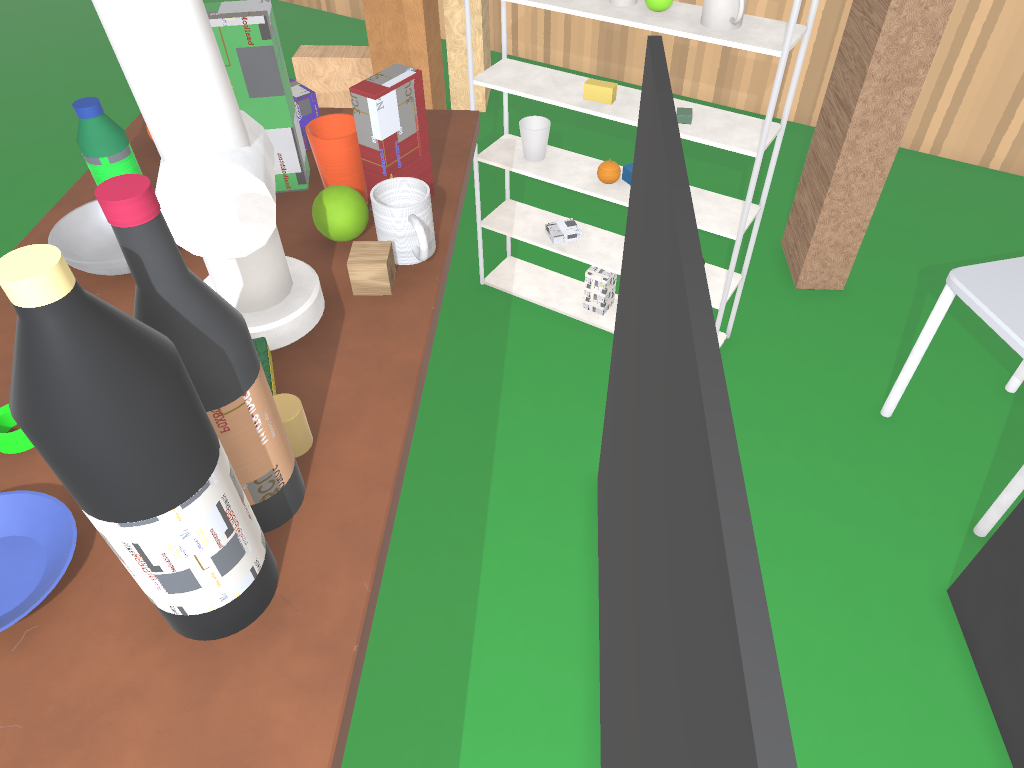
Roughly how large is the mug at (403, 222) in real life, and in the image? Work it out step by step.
True size ~ 10.4 cm
Endpoints: (397, 177), (410, 264)
Size in pixels = sqrt((410 - 397)**2 + (264 - 177)**2) = 88 px
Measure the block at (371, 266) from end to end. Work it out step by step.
True size ~ 5.9 cm
Endpoints: (371, 241), (371, 294)
Size in pixels = 294 - 241 = 53 px
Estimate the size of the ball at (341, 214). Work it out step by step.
True size ~ 6.4 cm
Endpoints: (320, 192), (360, 233)
Size in pixels = sqrt((360 - 320)**2 + (233 - 192)**2) = 57 px
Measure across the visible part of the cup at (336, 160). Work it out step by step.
True size ~ 5.2 cm
Endpoints: (317, 164), (360, 157)
Size in pixels = sqrt((360 - 317)**2 + (164 - 157)**2) = 44 px
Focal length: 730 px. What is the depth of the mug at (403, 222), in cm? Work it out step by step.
Depth = focal length * true size / size in pixels = 730 * 10.4 / 88 = 86.3 cm
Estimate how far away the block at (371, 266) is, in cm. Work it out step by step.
Depth = focal length * true size / size in pixels = 730 * 5.9 / 53 = 81.3 cm
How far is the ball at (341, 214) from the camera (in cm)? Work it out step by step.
Depth = focal length * true size / size in pixels = 730 * 6.4 / 57 = 82.0 cm
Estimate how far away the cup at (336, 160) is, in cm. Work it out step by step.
Depth = focal length * true size / size in pixels = 730 * 5.2 / 44 = 86.3 cm
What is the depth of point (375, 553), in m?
0.591
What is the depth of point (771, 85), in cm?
307.3
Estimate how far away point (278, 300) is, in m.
0.759
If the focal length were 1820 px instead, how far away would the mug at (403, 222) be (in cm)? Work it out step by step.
Depth = focal length * true size / size in pixels = 1820 * 10.4 / 88 = 215.1 cm
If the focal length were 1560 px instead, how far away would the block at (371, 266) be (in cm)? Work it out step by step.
Depth = focal length * true size / size in pixels = 1560 * 5.9 / 53 = 173.7 cm
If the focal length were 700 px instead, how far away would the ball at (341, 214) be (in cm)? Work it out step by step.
Depth = focal length * true size / size in pixels = 700 * 6.4 / 57 = 78.6 cm
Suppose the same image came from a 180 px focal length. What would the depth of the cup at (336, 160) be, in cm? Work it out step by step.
Depth = focal length * true size / size in pixels = 180 * 5.2 / 44 = 21.3 cm
